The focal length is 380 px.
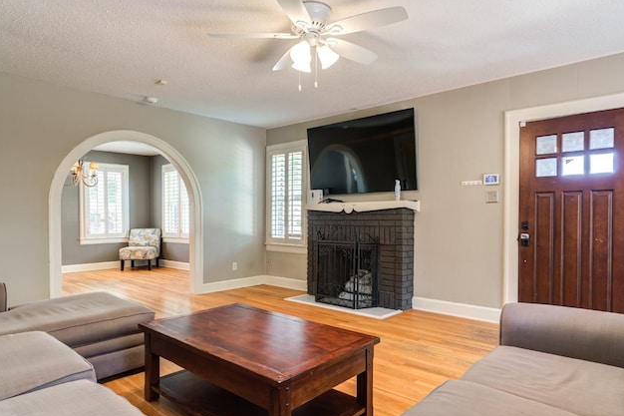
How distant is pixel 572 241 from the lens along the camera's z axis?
3513 millimetres

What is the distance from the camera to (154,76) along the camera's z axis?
3.92m

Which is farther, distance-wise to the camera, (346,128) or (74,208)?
(74,208)

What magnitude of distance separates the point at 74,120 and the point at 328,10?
332cm

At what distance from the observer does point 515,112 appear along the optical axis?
386cm

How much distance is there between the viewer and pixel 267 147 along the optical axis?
6.37 m

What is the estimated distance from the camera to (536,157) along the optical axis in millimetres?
3740

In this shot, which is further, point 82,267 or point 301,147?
point 82,267

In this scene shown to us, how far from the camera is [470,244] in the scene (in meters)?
4.18

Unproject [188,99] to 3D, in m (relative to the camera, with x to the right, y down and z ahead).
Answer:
(-1.53, -1.35, 4.74)

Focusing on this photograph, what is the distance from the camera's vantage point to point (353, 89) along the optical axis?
4319mm

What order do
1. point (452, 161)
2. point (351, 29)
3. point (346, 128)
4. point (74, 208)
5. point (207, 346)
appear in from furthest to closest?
1. point (74, 208)
2. point (346, 128)
3. point (452, 161)
4. point (351, 29)
5. point (207, 346)

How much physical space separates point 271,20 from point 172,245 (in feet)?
21.6

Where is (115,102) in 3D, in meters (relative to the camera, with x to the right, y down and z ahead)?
(-2.40, -1.29, 4.66)

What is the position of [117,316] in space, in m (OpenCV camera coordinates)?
(-1.33, 0.74, 2.61)

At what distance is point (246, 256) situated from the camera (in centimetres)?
612

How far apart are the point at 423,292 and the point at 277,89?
2.92 metres

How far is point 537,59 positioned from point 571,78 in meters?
0.42

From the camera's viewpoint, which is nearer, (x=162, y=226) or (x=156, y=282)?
(x=156, y=282)

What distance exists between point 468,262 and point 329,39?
281 centimetres

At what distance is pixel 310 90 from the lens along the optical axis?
4381 mm

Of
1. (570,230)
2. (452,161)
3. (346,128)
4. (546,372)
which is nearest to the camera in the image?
(546,372)

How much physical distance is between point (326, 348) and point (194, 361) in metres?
0.69
